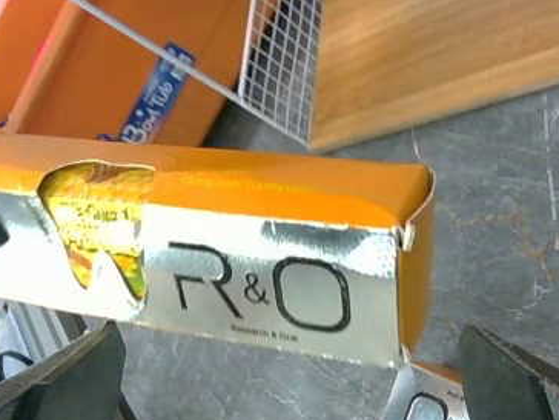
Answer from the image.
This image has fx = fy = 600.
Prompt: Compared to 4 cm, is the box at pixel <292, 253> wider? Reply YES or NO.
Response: YES

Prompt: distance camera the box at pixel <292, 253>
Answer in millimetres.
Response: around 172 mm

